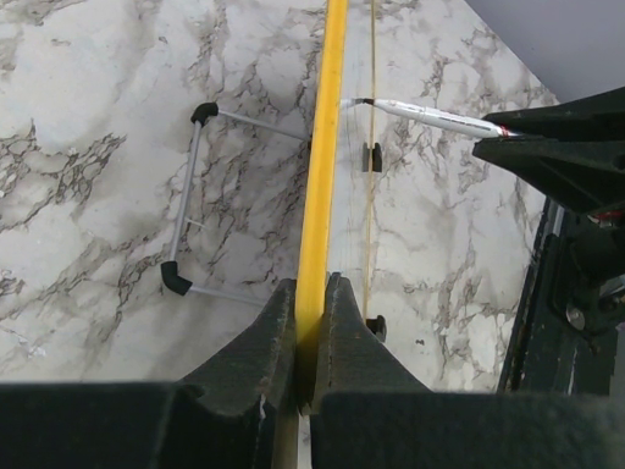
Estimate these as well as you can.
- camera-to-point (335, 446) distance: 1.3 inches.
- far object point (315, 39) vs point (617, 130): Point (315, 39).
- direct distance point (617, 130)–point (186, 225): 10.9 inches.
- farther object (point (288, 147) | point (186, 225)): Point (288, 147).
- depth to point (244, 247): 15.5 inches.
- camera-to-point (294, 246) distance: 16.5 inches.
